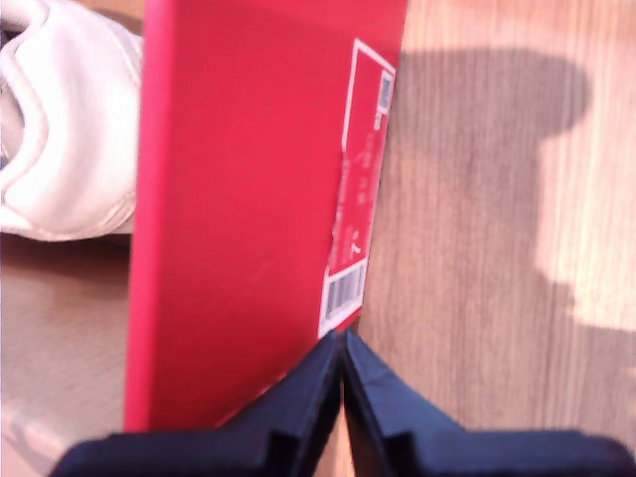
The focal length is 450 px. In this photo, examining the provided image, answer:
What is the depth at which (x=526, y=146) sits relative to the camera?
150mm

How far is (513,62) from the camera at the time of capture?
149mm

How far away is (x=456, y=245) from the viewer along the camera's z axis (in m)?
0.162

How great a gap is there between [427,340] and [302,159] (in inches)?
3.84

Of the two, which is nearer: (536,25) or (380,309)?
(536,25)

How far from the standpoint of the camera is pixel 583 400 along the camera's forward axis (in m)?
0.151

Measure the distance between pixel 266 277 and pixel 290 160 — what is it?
26mm

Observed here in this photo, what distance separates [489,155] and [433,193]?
0.022 m

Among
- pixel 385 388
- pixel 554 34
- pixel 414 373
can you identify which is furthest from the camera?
pixel 414 373

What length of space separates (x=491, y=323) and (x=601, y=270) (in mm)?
39

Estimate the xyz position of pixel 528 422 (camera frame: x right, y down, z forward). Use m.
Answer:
(0.070, 0.062, 0.159)

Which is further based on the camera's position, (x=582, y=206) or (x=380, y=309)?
(x=380, y=309)

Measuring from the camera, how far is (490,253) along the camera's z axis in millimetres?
158

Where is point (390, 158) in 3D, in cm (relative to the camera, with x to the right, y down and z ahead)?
(2.3, -3.4, 16.9)

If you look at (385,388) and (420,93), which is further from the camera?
(420,93)

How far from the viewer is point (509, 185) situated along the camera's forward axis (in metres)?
0.153

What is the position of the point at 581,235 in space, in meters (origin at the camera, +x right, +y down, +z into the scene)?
(0.081, -0.004, 0.146)

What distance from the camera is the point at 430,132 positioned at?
0.162 m

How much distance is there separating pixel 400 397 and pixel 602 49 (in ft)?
0.409

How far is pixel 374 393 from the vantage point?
0.092 meters

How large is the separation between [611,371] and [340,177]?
4.28 inches

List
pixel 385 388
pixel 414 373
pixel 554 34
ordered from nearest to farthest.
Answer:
1. pixel 385 388
2. pixel 554 34
3. pixel 414 373

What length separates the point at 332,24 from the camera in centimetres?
10.1
